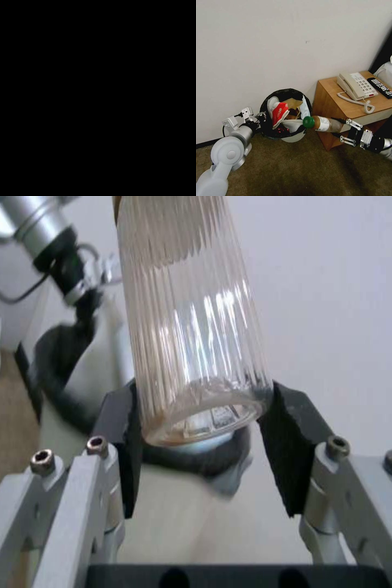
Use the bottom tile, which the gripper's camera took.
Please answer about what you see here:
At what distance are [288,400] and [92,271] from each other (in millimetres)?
286

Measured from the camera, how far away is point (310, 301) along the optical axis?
0.465m

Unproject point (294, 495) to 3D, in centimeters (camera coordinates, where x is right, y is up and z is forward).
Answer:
(3.6, -2.8, 10.0)

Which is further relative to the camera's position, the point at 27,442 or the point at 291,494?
the point at 27,442

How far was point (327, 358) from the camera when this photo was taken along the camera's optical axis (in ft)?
1.451

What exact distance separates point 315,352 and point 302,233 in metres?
0.164

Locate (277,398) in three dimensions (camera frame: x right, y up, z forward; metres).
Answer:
(0.033, -0.002, 0.112)

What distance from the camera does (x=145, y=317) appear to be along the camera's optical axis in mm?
107

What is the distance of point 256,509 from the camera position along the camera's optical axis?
0.475 m

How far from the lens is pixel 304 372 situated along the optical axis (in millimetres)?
459

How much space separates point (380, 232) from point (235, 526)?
0.426 m

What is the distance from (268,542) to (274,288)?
33.8cm

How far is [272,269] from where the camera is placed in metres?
0.506

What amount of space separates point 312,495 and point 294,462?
0.010 metres

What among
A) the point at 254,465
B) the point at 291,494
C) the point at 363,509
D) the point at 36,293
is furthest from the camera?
the point at 36,293

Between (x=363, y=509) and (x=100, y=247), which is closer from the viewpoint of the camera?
(x=363, y=509)

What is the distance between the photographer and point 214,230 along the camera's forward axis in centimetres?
10.9

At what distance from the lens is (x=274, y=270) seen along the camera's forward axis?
50.2 cm

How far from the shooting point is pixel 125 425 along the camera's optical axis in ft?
0.306

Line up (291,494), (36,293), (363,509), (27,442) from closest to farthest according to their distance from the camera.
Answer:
(363,509), (291,494), (27,442), (36,293)

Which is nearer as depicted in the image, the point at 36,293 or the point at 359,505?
the point at 359,505

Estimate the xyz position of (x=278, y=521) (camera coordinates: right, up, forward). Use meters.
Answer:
(0.137, -0.163, 0.455)

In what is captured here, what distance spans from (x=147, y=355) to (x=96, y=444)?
0.114 feet
